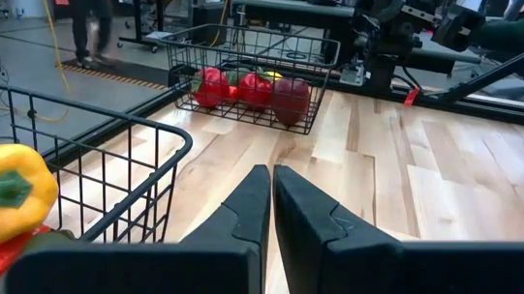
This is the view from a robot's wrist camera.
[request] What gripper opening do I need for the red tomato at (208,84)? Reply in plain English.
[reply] The real-world width of the red tomato at (208,84) is close to 6.4 cm.
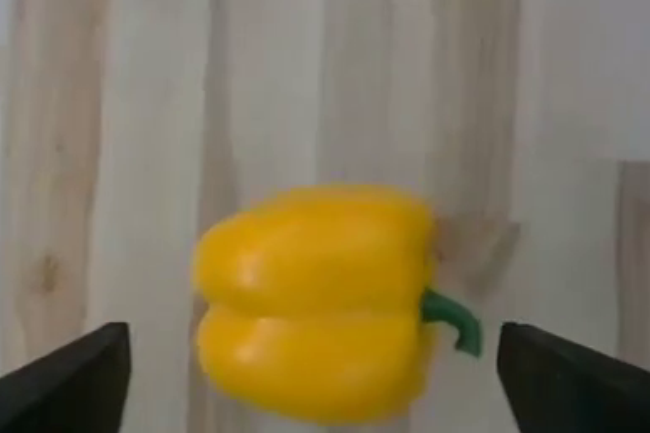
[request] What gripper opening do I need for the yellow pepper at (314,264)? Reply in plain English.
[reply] The real-world width of the yellow pepper at (314,264) is close to 7.6 cm.
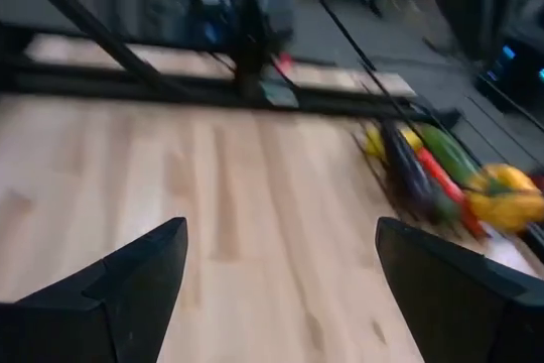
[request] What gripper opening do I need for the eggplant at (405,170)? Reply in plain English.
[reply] The real-world width of the eggplant at (405,170) is close to 4.6 cm.
